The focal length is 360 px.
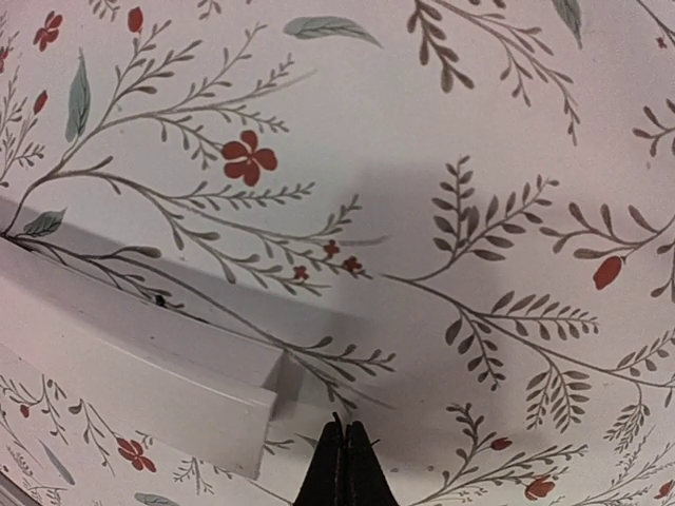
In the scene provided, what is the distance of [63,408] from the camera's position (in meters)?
0.114

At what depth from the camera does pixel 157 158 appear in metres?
0.089

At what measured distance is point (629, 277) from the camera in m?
0.080

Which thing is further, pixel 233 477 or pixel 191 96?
pixel 233 477

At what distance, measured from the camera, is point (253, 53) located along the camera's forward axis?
82mm

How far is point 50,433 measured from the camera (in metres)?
0.120

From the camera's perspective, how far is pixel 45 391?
11.4cm

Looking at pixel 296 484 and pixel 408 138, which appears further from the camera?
pixel 296 484

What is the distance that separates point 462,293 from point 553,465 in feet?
0.247

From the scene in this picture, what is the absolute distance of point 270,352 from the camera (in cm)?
9.1

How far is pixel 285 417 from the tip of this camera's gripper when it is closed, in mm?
18

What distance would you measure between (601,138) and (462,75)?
0.137 ft

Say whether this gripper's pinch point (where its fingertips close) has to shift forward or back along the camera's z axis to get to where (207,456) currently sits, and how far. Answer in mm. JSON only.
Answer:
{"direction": "back", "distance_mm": 19}

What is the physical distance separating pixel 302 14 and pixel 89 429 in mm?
170

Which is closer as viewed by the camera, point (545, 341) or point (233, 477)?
point (545, 341)

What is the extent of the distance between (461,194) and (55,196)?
0.418 ft

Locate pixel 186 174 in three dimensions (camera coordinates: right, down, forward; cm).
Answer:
(-4.1, -2.0, 8.9)

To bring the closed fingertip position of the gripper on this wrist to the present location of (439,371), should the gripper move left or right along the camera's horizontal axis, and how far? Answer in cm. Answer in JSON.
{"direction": "right", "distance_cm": 2.6}

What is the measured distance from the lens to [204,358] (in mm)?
78

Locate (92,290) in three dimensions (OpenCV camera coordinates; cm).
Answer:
(-7.4, 1.2, 9.0)

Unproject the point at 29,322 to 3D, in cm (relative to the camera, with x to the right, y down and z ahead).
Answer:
(-9.0, 2.1, 7.6)

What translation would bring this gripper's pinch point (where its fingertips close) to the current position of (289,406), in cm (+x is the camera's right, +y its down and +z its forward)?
(-1.6, -0.7, 0.4)

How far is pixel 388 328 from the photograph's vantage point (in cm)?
9.0

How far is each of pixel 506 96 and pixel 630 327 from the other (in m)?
0.077

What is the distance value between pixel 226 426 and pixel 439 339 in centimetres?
5.7
